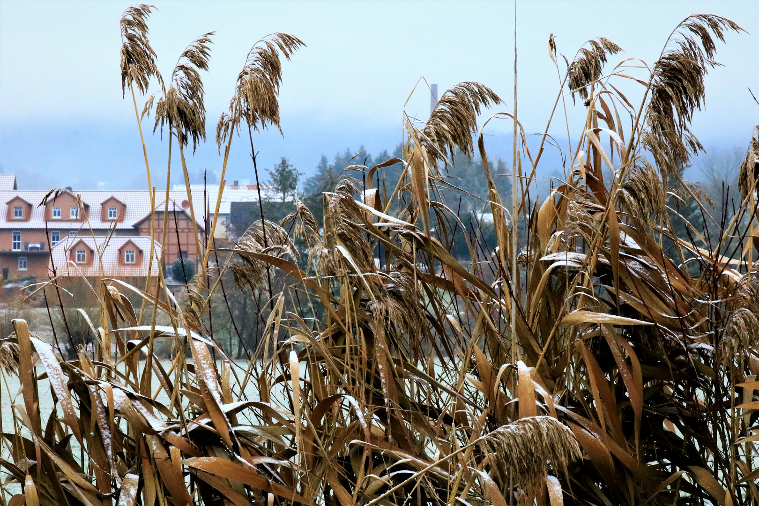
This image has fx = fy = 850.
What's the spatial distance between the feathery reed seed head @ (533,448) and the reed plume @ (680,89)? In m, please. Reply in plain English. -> The distance is about 0.81 metres.
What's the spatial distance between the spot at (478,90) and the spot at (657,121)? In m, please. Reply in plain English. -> The distance is about 0.39 metres.
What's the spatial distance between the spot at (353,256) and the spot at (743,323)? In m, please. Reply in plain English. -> The distance is about 0.80 metres.
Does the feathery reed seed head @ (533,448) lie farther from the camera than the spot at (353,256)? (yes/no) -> no
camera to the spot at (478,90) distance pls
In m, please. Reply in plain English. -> It's 1.89 metres away.
